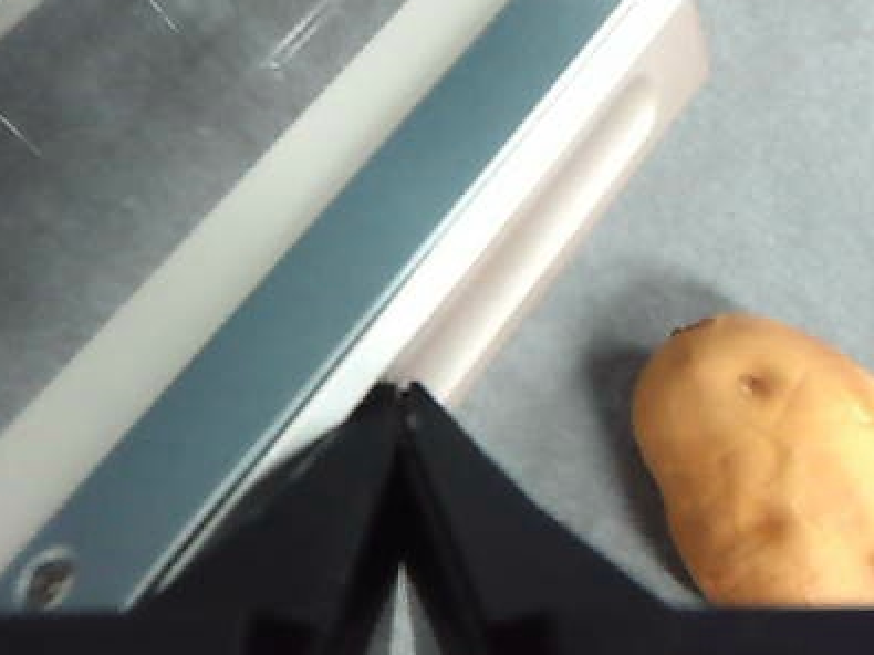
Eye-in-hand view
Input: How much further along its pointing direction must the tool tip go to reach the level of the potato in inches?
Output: 4.3in
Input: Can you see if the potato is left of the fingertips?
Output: Nope
